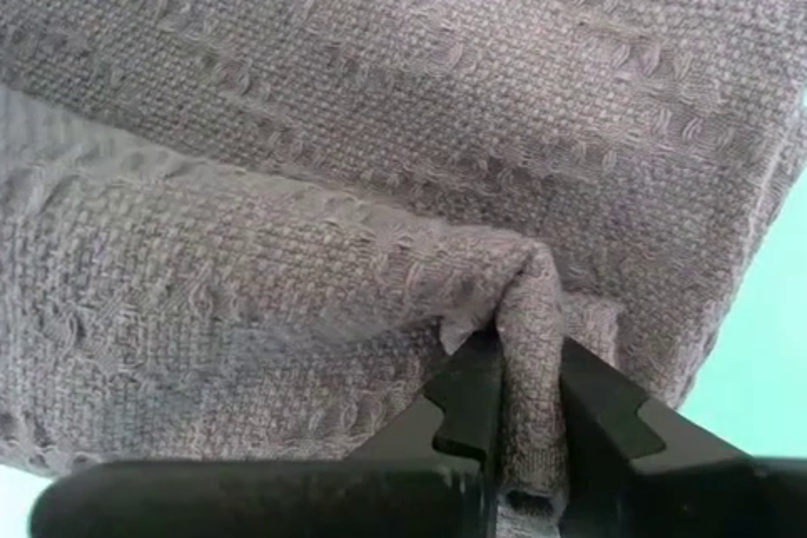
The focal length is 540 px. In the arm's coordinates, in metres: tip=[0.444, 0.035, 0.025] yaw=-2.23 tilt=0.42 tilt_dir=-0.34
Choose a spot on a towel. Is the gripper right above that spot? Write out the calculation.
Towel: pixel (343, 172)
Spot straight below the gripper: (517, 349)
Error right in the image ≈ -0.039 m
Error up in the image ≈ 0.037 m
Image right, in the arm's axes = (cos(yaw), sin(yaw)) = (cos(-2.23), sin(-2.23)) = (-0.612, -0.790)
Image up, in the arm's axes = (-sin(yaw), cos(yaw)) = (0.790, -0.612)
Move = error right × image right + error up × image up = -0.039 × (-0.612, -0.790) + 0.037 × (0.790, -0.612) = (0.053, 0.008) m
New position = tip + move = (0.444, 0.035) + (0.053, 0.008) = (0.497, 0.043) m
Distance to move = √(0.053² + 0.008²) = 0.054 m
Lined up (within 0.02 m)? 0.054 ≥ 0.02, so no
